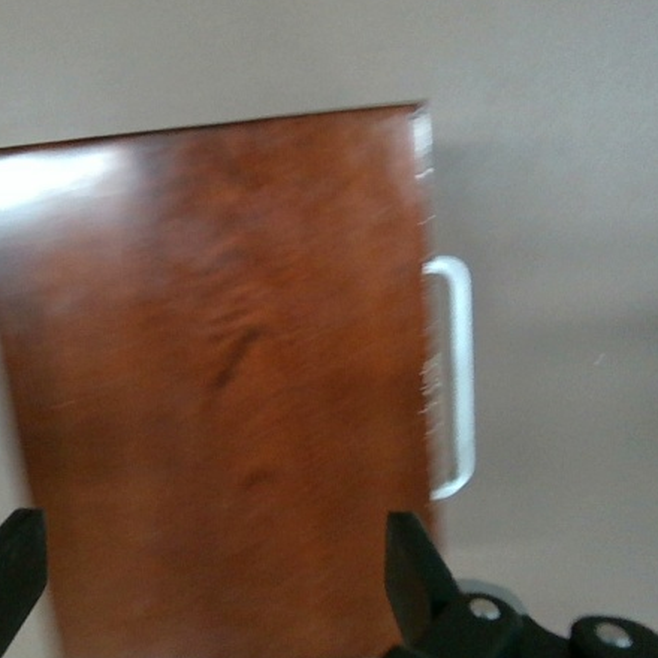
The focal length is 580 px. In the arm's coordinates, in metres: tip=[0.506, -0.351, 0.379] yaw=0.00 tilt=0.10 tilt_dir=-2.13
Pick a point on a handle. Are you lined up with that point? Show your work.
Handle: pixel (450, 269)
Going straight down, the gripper lands at: (249, 376)
Offset right in the picture ≈ 0.172 m
Offset up in the picture ≈ 0.042 m
Picture right, in the arm's axes = (cos(yaw), sin(yaw)) = (cos(0.00), sin(0.00)) = (1.000, 0.000)
Picture up, in the arm's axes = (-sin(yaw), cos(yaw)) = (0.000, 1.000)
Move = offset right × picture right + offset up × picture up = 0.172 × (1.000, 0.000) + 0.042 × (0.000, 1.000) = (0.172, 0.042) m
Goal = tip + move = (0.506, -0.351) + (0.172, 0.042) = (0.678, -0.309) m
Length of the move = √(0.172² + 0.042²) = 0.177 m
Lined up (within 0.02 m)? 0.177 ≥ 0.02, so no
